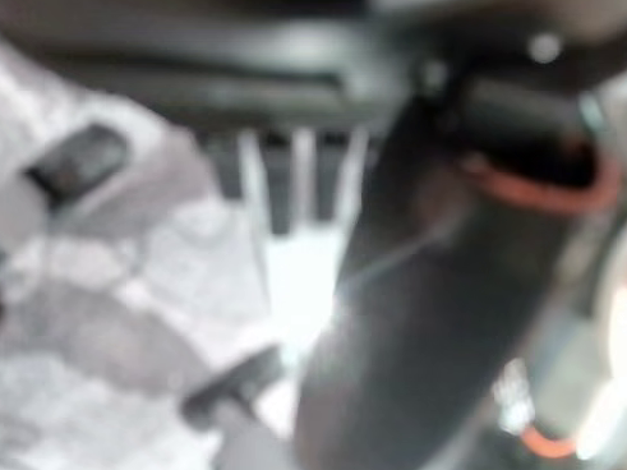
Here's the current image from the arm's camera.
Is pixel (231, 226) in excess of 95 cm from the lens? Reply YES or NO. NO
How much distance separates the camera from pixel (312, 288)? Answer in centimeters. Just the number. 18.4
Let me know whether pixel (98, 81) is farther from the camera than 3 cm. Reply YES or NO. YES
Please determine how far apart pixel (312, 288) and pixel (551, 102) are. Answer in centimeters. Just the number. 14.7
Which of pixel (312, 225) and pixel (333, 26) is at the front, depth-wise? pixel (333, 26)
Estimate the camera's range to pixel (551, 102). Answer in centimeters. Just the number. 4.6
